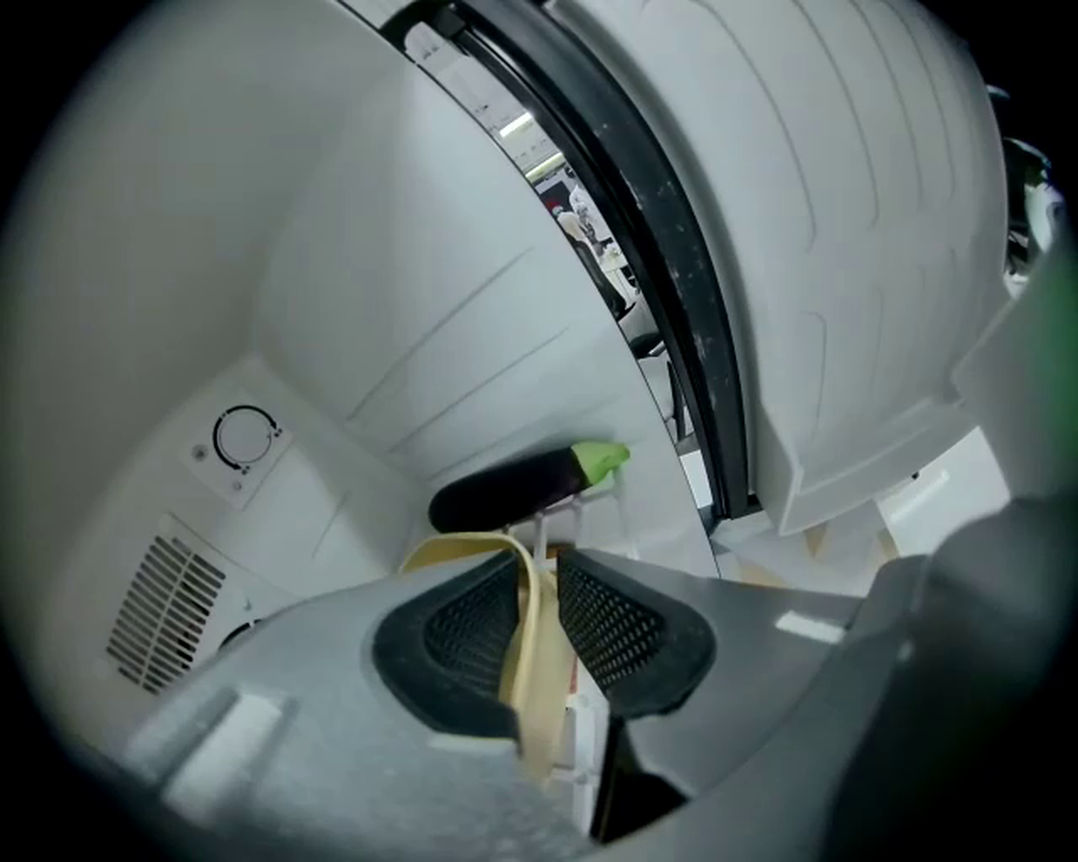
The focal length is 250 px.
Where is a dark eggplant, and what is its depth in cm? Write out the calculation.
Location: (512, 490)
Opposite edges: (519, 458), (540, 512)
Span in the image = sqrt((540 - 519)^2 + (512 - 458)^2) = 58 px
Actual span ≈ 3.8 cm
Depth = focal length * actual span / span in the image = 250 * 3.8 / 58 = 16.4 cm
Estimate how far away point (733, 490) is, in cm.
19.8
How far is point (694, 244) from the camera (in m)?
0.087
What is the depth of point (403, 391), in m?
0.154
